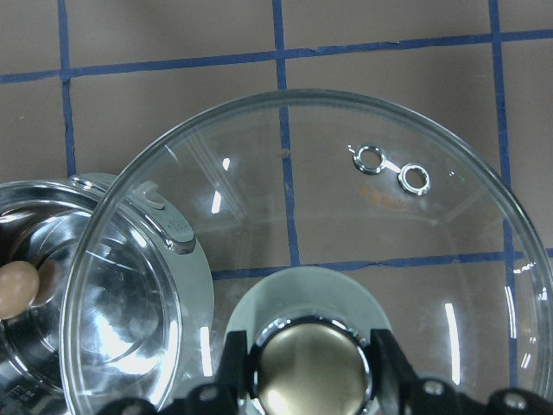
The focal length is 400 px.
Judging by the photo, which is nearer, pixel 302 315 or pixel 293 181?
pixel 302 315

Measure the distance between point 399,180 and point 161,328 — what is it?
10.73 inches

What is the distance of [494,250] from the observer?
1.435ft

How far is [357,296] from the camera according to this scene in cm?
16.3

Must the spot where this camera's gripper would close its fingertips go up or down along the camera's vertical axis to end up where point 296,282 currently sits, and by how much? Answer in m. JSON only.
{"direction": "up", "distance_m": 0.027}

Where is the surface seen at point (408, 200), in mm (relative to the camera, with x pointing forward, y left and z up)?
(428, -138, 8)

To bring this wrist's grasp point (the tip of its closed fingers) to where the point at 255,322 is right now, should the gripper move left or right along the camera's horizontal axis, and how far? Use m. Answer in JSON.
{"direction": "left", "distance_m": 0.021}

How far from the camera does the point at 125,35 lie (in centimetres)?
44.7

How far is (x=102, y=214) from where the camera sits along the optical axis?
0.674ft

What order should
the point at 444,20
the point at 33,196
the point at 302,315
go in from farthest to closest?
the point at 444,20 > the point at 33,196 > the point at 302,315

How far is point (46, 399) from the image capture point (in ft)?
1.260

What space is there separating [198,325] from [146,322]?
53mm

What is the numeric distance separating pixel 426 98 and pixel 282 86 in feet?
0.515

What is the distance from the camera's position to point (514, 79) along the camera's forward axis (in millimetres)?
435

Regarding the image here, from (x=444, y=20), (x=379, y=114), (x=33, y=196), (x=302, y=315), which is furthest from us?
(x=444, y=20)

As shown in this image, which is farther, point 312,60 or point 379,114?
point 312,60

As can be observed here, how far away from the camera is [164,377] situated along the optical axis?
13.68 inches

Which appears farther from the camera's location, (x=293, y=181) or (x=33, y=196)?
(x=293, y=181)

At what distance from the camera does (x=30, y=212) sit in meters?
0.357

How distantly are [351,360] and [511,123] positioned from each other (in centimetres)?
40.4

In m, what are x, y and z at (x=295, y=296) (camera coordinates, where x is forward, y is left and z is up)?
(0.159, -0.007, -0.035)

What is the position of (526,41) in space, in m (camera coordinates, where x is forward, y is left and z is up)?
(0.433, -0.270, 0.180)

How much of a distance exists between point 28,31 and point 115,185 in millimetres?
365

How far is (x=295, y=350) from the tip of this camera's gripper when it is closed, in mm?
25

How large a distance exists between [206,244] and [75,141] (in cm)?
18.7

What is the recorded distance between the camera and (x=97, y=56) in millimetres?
449

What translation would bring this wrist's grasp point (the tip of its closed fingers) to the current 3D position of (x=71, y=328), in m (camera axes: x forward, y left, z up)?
(0.042, 0.116, -0.003)
